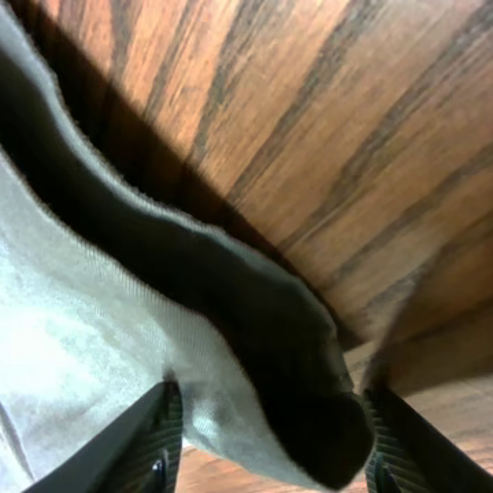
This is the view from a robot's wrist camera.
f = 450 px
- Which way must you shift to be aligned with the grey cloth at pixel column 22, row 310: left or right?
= left
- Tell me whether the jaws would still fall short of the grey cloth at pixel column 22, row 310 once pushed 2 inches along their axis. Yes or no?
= No
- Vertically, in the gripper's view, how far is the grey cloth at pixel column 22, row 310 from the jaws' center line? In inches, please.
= 0.2 up
